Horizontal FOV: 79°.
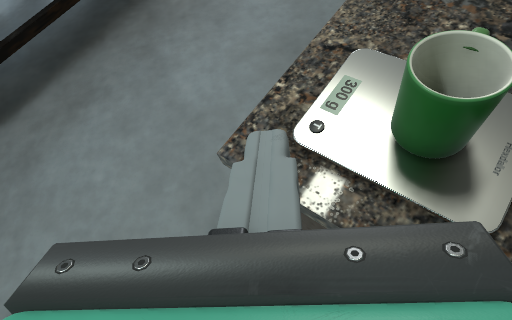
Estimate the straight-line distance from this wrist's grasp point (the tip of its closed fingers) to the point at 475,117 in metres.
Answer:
0.195

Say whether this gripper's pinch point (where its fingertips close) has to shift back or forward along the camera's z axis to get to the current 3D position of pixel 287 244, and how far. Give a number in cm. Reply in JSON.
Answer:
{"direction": "back", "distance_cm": 9.0}

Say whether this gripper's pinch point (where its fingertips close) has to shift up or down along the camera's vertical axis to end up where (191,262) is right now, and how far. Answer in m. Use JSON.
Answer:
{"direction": "down", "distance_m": 0.031}

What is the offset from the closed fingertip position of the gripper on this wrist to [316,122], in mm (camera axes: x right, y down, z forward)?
(64, -37, 199)

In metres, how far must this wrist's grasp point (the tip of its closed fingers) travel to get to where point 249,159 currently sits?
0.032

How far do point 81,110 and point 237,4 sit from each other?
1.189 meters

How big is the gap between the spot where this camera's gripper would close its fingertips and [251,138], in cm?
1.5

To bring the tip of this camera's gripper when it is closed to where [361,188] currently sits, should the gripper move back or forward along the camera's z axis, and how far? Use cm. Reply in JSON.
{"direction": "forward", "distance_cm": 17.1}

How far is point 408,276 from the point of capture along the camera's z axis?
0.063 m

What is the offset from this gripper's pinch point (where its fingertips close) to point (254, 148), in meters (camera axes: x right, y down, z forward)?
(-0.008, 0.002, -0.021)

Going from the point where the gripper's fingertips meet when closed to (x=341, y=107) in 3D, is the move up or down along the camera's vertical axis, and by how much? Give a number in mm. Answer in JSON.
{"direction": "up", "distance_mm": 55}

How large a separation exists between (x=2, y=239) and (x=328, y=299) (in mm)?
1937

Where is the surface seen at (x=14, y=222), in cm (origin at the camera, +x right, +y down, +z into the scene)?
(-119.6, 31.0, 154.1)

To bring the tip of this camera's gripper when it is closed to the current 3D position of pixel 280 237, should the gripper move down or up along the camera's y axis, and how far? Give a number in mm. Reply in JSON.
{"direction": "down", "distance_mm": 26}

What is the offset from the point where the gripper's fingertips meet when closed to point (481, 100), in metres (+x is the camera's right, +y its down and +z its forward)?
(0.163, -0.038, 0.069)

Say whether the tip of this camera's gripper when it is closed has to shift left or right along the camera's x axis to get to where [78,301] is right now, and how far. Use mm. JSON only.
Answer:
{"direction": "left", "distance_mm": 46}

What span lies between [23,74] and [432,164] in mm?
2617

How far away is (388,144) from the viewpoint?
33.5 cm

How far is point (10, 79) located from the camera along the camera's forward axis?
214.2 cm

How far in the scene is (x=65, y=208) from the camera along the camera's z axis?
4.993 ft
